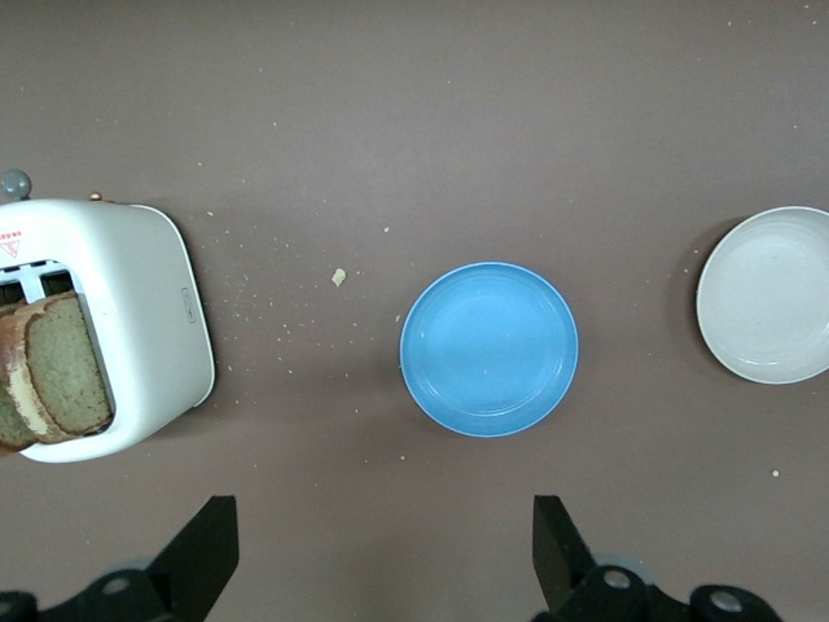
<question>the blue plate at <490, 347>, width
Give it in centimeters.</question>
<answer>20.0 centimeters</answer>
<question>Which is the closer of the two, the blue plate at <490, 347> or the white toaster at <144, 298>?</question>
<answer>The white toaster</answer>
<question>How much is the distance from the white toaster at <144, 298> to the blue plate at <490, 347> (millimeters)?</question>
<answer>354 millimeters</answer>
